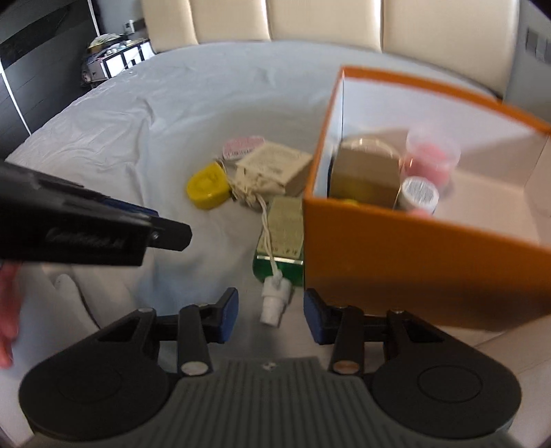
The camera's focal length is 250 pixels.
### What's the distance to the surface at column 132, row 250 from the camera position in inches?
The range from the camera to the surface at column 132, row 250 is 4.2 inches.

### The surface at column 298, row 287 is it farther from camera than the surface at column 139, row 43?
No.

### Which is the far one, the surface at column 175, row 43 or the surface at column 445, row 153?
Between the surface at column 175, row 43 and the surface at column 445, row 153, the object deeper in the scene is the surface at column 175, row 43.

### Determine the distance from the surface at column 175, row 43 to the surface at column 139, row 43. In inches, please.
The 3D distance between the surface at column 175, row 43 and the surface at column 139, row 43 comes to 14.4 inches.

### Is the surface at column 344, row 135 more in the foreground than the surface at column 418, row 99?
No.

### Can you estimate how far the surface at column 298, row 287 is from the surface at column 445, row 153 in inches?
A string stretched from the surface at column 445, row 153 to the surface at column 298, row 287 would measure 8.2 inches.

